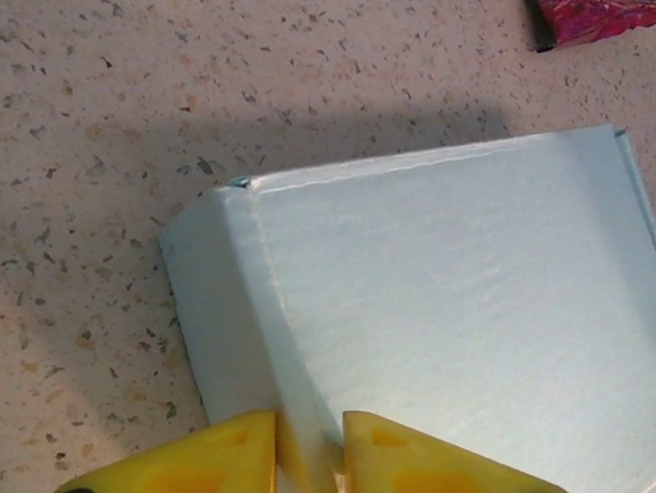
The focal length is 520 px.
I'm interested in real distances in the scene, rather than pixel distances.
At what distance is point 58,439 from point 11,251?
0.040 metres

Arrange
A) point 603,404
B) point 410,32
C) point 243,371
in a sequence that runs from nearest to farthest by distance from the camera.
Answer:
point 243,371 < point 603,404 < point 410,32

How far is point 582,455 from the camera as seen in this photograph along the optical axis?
0.431ft

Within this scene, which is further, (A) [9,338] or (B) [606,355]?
(B) [606,355]

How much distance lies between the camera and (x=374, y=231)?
0.106 metres

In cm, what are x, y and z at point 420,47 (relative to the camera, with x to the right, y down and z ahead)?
(3.4, -7.4, 19.3)

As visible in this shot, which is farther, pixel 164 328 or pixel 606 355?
pixel 606 355

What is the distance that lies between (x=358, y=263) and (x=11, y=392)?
74 millimetres

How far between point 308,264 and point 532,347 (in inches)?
2.63

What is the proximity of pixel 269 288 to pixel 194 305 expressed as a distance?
29mm

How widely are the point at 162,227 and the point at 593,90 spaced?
234 millimetres

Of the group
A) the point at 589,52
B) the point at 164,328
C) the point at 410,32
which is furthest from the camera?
the point at 589,52

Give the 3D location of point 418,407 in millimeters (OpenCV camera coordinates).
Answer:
(18, 32, 104)

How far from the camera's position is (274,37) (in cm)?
15.5

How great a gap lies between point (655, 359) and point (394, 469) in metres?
0.129

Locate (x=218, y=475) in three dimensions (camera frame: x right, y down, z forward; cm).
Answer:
(-1.5, 3.1, 6.8)

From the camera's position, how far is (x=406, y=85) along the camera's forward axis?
18.5cm

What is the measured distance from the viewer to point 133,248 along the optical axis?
0.119 metres

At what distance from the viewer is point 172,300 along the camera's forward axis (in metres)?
0.122

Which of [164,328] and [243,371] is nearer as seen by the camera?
[243,371]

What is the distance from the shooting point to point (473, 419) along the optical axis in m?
0.112

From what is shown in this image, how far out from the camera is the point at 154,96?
0.425 feet

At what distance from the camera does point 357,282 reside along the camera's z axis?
10.1cm
